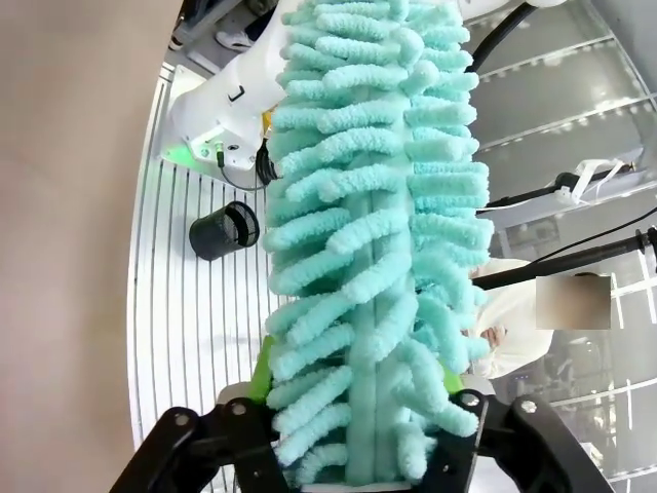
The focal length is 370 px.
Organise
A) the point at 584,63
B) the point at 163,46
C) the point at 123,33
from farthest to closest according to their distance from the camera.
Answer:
1. the point at 584,63
2. the point at 163,46
3. the point at 123,33

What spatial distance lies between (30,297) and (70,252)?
0.224 feet

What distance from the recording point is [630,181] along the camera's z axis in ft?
6.237

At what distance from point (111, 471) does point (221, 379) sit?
1.065 ft

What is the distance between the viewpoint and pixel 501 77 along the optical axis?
2419 mm

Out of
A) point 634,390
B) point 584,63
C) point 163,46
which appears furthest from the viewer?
point 584,63

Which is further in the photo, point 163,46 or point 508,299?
point 508,299

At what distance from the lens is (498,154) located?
2491 mm

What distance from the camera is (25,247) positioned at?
0.283m

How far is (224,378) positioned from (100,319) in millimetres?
326

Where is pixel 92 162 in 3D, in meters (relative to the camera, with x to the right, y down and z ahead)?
(-0.277, -0.105, 0.367)

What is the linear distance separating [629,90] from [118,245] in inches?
120.31

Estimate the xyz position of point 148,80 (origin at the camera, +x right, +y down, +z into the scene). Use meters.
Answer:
(-0.262, -0.249, 0.457)

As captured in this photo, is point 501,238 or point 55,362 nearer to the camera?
point 55,362

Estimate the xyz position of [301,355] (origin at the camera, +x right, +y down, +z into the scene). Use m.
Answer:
(-0.008, 0.029, 0.102)

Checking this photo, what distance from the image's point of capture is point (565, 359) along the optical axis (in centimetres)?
204.7

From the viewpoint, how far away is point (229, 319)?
66.7 cm

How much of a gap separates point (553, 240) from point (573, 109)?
38.57 inches

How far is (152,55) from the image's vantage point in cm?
46.7

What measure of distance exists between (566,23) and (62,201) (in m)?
3.271

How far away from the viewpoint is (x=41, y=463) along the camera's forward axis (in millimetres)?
234

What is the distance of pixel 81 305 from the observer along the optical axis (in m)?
0.326
